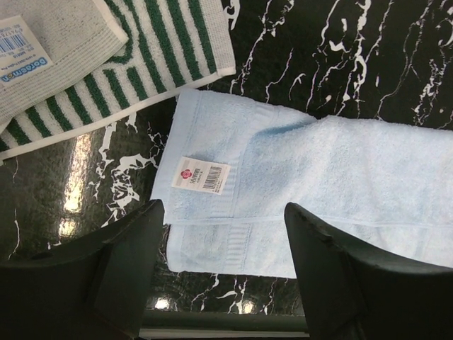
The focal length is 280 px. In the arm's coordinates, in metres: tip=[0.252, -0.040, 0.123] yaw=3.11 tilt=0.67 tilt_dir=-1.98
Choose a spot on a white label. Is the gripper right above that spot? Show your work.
White label: pixel (195, 175)
Where the gripper would land: (193, 167)
Error right in the picture ≈ 0.002 m
Error up in the picture ≈ -0.008 m
Picture right, in the arm's axes = (cos(yaw), sin(yaw)) = (cos(3.11), sin(3.11)) = (-1.000, 0.032)
Picture up, in the arm's axes = (-sin(yaw), cos(yaw)) = (-0.032, -1.000)
Move = error right × picture right + error up × picture up = 0.002 × (-1.000, 0.032) + (-0.008) × (-0.032, -1.000) = (-0.002, 0.008) m
New position = tip + move = (0.252, -0.040) + (-0.002, 0.008) = (0.250, -0.032) m
Distance to move = √((-0.002)² + 0.008²) = 0.008 m
Lined up (within 0.02 m)? 0.008 < 0.02, so yes
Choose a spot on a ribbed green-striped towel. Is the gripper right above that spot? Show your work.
Ribbed green-striped towel: pixel (178, 47)
Where the gripper would land: (193, 167)
Error right in the picture ≈ -0.009 m
Error up in the picture ≈ 0.098 m
Picture right, in the arm's axes = (cos(yaw), sin(yaw)) = (cos(3.11), sin(3.11)) = (-1.000, 0.032)
Picture up, in the arm's axes = (-sin(yaw), cos(yaw)) = (-0.032, -1.000)
Move = error right × picture right + error up × picture up = -0.009 × (-1.000, 0.032) + 0.098 × (-0.032, -1.000) = (0.006, -0.098) m
New position = tip + move = (0.252, -0.040) + (0.006, -0.098) = (0.258, -0.138) m
Distance to move = √(0.006² + (-0.098)²) = 0.098 m
Lined up (within 0.02 m)? 0.098 ≥ 0.02, so no
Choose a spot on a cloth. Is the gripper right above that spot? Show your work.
Cloth: pixel (375, 177)
Where the gripper would land: (193, 167)
Error right in the picture ≈ 0.202 m
Error up in the picture ≈ -0.022 m
Picture right, in the arm's axes = (cos(yaw), sin(yaw)) = (cos(3.11), sin(3.11)) = (-1.000, 0.032)
Picture up, in the arm's axes = (-sin(yaw), cos(yaw)) = (-0.032, -1.000)
Move = error right × picture right + error up × picture up = 0.202 × (-1.000, 0.032) + (-0.022) × (-0.032, -1.000) = (-0.201, 0.028) m
New position = tip + move = (0.252, -0.040) + (-0.201, 0.028) = (0.051, -0.012) m
Distance to move = √((-0.201)² + 0.028²) = 0.203 m
Lined up (within 0.02 m)? 0.203 ≥ 0.02, so no
